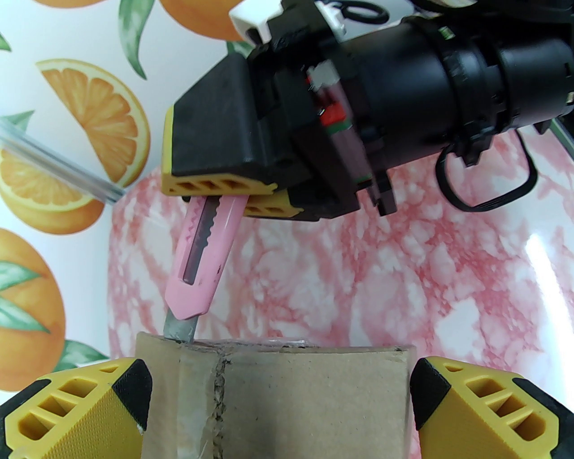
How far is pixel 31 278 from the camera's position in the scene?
1.198ft

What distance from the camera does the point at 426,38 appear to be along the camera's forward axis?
77 mm

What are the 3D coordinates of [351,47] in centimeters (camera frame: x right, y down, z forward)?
(2.5, -6.3, 8.8)

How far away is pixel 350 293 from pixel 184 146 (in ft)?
0.688

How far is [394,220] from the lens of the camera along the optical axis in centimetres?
26.8

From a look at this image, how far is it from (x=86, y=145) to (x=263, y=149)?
0.567 metres

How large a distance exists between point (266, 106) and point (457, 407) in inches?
4.44

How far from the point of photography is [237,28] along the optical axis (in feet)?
0.519

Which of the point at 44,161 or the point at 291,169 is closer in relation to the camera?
the point at 291,169

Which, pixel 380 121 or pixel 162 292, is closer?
pixel 380 121

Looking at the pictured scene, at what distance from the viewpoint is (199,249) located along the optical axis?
12.8 centimetres

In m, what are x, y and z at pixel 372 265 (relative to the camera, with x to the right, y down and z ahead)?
(0.085, 0.031, 0.265)

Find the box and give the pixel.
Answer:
[314, 404]

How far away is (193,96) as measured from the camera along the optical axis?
110 millimetres

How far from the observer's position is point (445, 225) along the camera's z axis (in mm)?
241

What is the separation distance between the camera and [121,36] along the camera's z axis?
0.336m

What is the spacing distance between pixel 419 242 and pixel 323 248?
3.72 inches

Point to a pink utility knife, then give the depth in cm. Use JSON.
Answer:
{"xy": [202, 251], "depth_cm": 12.7}

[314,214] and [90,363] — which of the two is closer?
[314,214]
